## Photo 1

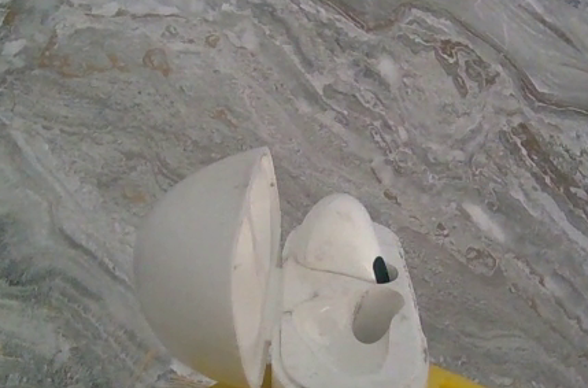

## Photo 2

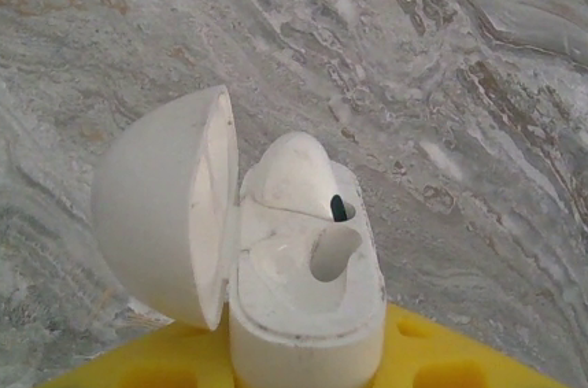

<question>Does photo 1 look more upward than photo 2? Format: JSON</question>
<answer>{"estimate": "yes"}</answer>
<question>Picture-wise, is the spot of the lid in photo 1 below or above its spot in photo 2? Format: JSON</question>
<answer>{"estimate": "below"}</answer>
